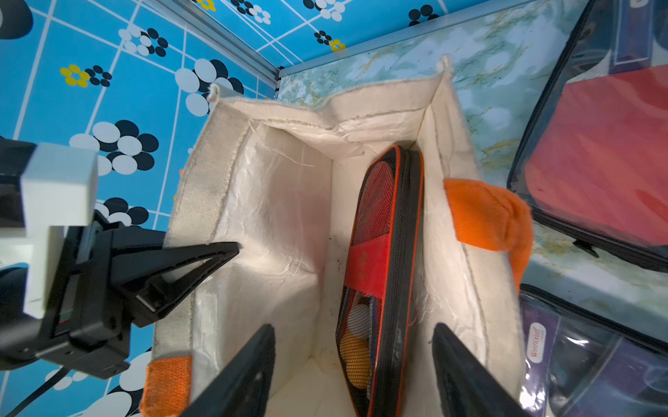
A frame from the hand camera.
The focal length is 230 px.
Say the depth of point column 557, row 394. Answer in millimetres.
213
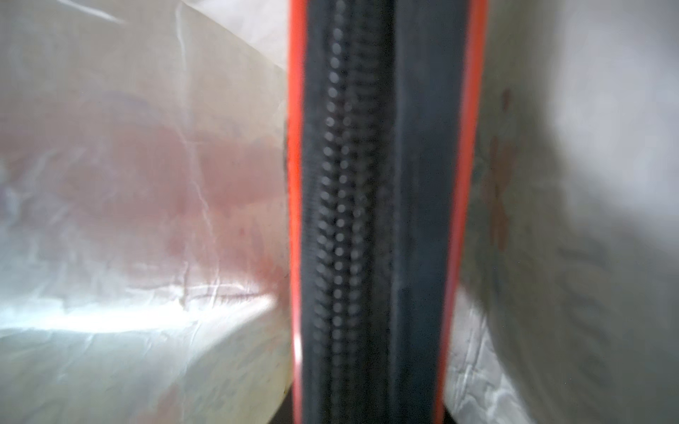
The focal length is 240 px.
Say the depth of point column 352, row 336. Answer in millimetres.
53
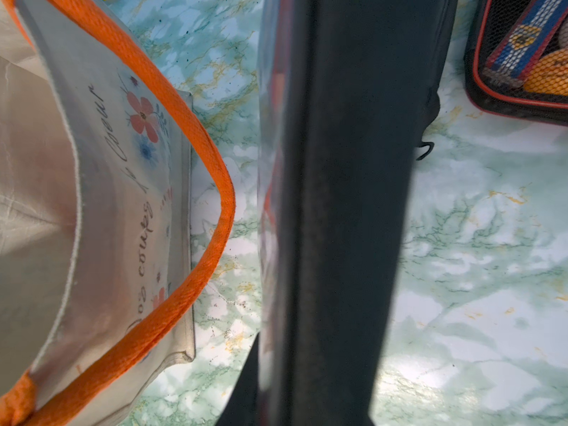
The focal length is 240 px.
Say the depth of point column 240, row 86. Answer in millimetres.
317
